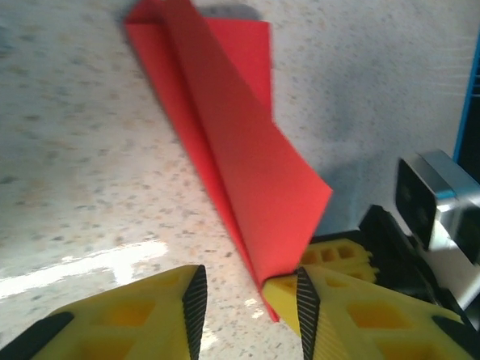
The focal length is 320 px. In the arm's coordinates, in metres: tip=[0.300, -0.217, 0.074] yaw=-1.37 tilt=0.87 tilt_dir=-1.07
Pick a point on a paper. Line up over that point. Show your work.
Paper: pixel (207, 66)
Where the gripper would land: (142, 222)
Error right in the image ≈ 0.020 m
Error up in the image ≈ 0.064 m
Image right, in the arm's axes = (cos(yaw), sin(yaw)) = (cos(-1.37), sin(-1.37)) = (0.199, -0.980)
Image up, in the arm's axes = (-sin(yaw), cos(yaw)) = (0.980, 0.199)
Move = error right × image right + error up × image up = 0.020 × (0.199, -0.980) + 0.064 × (0.980, 0.199) = (0.067, -0.007) m
Goal = tip + move = (0.300, -0.217) + (0.067, -0.007) = (0.367, -0.224) m
Distance to move = √(0.067² + (-0.007)²) = 0.067 m
Lined up before moving (within 0.02 m)? 0.067 ≥ 0.02, so no
